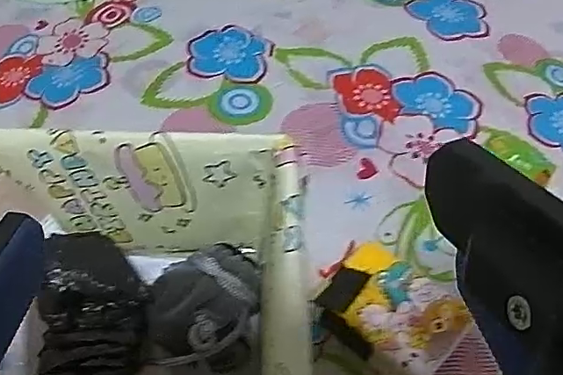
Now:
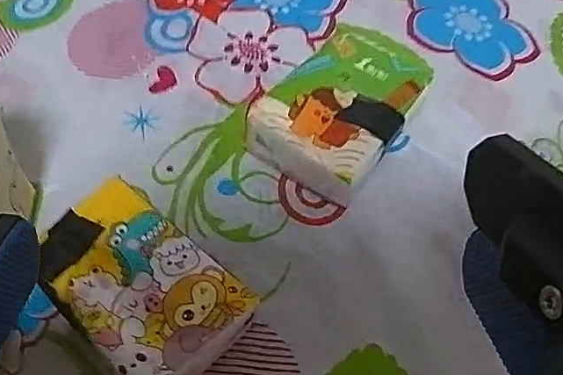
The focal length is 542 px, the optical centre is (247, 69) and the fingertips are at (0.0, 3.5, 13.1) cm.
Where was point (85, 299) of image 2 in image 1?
[371, 321]
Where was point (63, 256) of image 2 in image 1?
[345, 296]
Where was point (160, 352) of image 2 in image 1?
[425, 351]
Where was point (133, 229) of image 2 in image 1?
[392, 274]
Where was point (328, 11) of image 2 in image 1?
[471, 116]
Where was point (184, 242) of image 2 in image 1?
[425, 281]
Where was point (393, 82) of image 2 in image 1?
[534, 172]
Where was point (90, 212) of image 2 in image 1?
[358, 265]
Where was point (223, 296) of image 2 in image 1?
[457, 312]
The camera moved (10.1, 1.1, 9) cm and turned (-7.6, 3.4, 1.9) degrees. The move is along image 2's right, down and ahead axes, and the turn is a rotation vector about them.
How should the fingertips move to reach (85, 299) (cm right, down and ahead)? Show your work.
Match in image 1: (371, 321)
Lens distortion: too large to triangulate
Depth by eye ≈ 16.1 cm
Right of the camera ≈ -5.3 cm
Down from the camera ≈ 7.5 cm
From the fingertips = (right, down, depth) − fingertips = (-5.3, 7.5, 16.1) − (0.0, 3.5, 13.1) = (-5.3, 4.0, 3.0) cm
Between the fingers? no
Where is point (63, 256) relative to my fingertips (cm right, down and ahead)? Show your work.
Match in image 1: (345, 296)
Lens distortion: too large to triangulate
Depth by eye ≈ 17.3 cm
Right of the camera ≈ -6.4 cm
Down from the camera ≈ 6.5 cm
From the fingertips = (right, down, depth) − fingertips = (-6.4, 6.5, 17.3) − (0.0, 3.5, 13.1) = (-6.4, 3.0, 4.2) cm
Between the fingers? no
